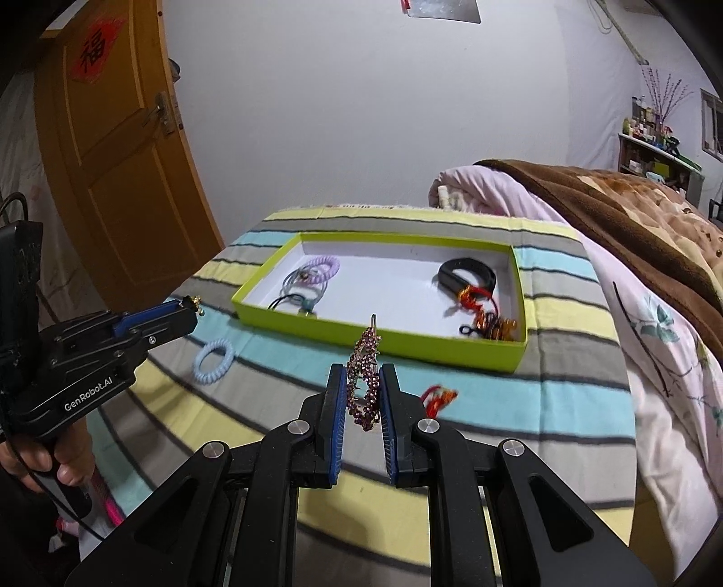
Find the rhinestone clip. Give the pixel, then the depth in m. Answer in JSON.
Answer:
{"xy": [364, 379], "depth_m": 0.108}

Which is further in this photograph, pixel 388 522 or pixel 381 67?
pixel 381 67

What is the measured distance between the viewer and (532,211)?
1.499 feet

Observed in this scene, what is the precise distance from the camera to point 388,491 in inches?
5.80

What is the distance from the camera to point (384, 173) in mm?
1273

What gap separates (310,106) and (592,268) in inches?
49.31

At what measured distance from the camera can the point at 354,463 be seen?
0.545 feet

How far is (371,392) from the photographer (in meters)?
0.10

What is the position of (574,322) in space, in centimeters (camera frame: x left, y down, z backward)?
(-21.0, 1.9, -21.1)

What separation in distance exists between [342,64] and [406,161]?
0.58 metres

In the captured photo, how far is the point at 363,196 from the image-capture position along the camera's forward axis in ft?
4.40

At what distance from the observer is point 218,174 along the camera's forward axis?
45.96 inches

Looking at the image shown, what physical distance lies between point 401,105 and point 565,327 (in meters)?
1.27

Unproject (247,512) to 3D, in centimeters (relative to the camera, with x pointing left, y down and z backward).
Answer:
(2.4, 4.4, -4.3)

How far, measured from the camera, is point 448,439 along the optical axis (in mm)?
67

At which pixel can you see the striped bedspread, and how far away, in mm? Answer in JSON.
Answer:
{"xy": [565, 407], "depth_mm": 158}

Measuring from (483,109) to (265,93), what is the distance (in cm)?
107.2

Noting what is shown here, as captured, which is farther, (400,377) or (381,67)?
(381,67)
